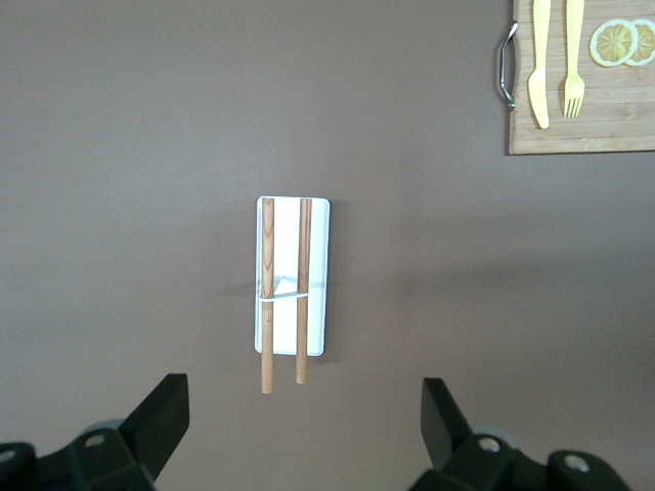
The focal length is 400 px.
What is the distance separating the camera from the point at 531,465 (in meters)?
0.104

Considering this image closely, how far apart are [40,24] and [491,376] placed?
839 mm

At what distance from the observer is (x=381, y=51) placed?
552mm

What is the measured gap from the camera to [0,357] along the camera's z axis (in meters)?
0.625

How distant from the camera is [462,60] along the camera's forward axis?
1.809 feet

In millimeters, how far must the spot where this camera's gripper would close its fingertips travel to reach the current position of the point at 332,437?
526

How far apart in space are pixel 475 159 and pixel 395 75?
16.5 centimetres

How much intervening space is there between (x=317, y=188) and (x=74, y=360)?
18.58 inches

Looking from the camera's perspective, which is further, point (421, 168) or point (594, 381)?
point (594, 381)

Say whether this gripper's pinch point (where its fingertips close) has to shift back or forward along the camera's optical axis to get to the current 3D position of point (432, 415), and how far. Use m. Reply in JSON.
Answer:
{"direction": "back", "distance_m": 0.028}

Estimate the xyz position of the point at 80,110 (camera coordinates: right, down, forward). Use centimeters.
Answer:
(-36.4, -20.2, 57.1)

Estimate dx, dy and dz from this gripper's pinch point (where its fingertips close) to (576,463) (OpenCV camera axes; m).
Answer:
(0.070, -0.011, -0.069)

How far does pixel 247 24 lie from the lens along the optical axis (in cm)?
55.1

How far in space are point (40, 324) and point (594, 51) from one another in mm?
904

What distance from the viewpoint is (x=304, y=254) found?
49.0 cm

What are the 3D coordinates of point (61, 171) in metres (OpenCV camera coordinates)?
(-0.399, -0.117, 0.584)

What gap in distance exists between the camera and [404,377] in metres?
0.616

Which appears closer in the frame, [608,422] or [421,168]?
[421,168]

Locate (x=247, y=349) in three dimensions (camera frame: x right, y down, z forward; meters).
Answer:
(-0.130, 0.155, 0.616)

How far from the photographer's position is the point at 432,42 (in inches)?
21.62

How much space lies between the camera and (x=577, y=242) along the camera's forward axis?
58.3cm

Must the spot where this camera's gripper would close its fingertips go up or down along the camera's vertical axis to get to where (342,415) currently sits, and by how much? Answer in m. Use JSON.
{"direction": "down", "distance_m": 0.201}

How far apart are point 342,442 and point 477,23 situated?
0.657 meters

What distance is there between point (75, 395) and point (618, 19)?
38.11 inches

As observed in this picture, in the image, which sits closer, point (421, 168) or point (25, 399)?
point (421, 168)
